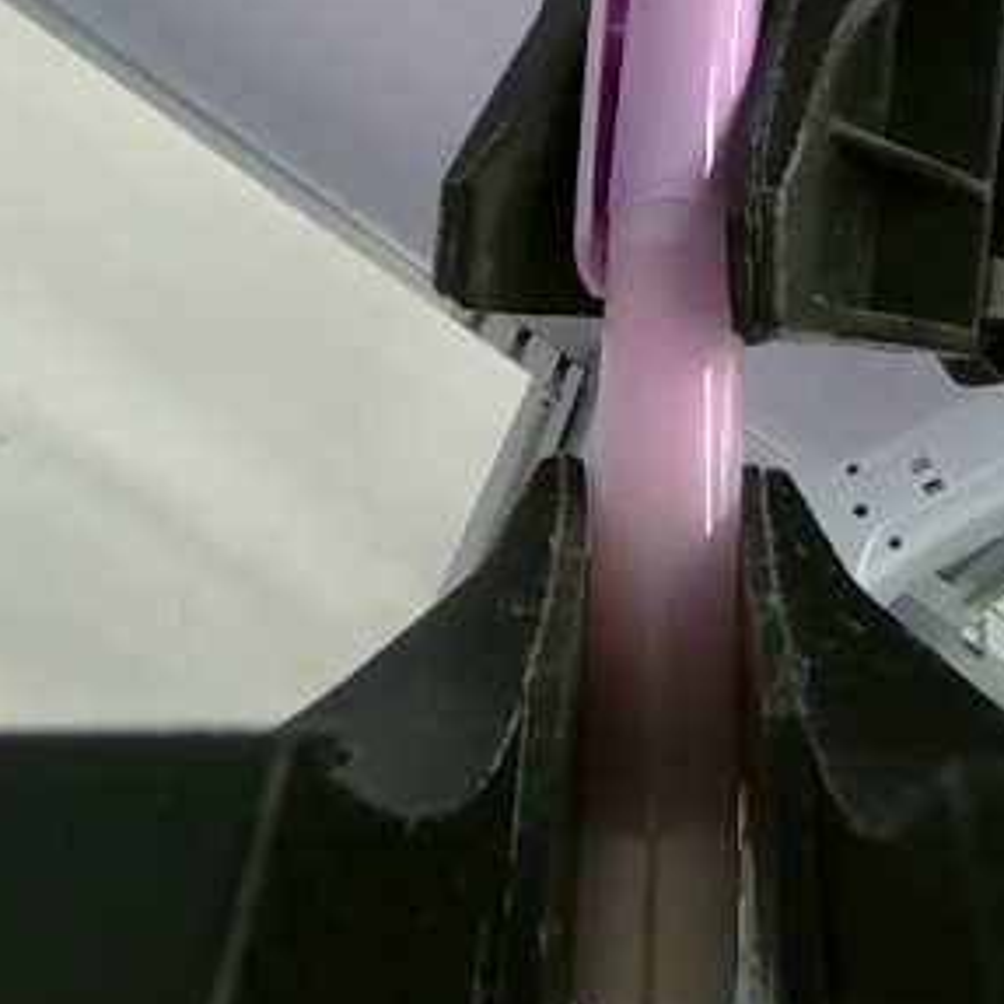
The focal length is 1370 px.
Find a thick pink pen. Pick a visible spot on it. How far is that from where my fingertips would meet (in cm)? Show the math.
Where the fingertips would meet: at (677, 508), depth: about 14.9 cm
Thick pink pen: at (676, 5), depth: about 14.7 cm
Ahead = object depth - fingertip depth = 14.7 - 14.9 = -0.2 cm
Right of the fingertips: about 0.0 cm
Down from the fingertips: about -5.4 cm
Total distance = sqrt(ahead^2 + right^2 + down^2) = sqrt((-0.2)^2 + 0.0^2 + (-5.4)^2) = 5.4 cm
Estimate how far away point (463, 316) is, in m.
0.785
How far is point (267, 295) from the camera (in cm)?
67.8
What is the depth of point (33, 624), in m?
0.486
